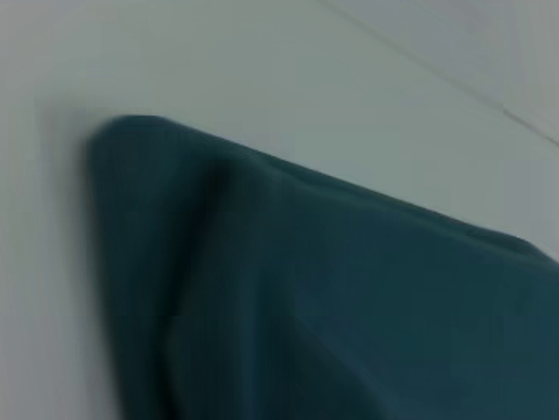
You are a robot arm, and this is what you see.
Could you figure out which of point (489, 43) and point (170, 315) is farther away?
point (489, 43)
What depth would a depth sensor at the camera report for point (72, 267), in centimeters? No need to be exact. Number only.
21
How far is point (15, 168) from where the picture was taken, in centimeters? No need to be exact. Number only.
21
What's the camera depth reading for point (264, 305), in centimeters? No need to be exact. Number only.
24
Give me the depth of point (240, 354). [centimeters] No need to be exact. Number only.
22
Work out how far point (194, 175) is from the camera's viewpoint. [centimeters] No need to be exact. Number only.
25
